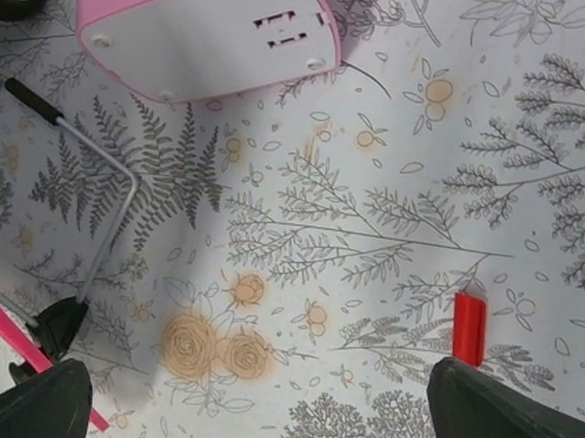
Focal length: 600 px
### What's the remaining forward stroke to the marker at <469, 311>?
10 cm.

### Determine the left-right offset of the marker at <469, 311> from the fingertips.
Right by 10 cm.

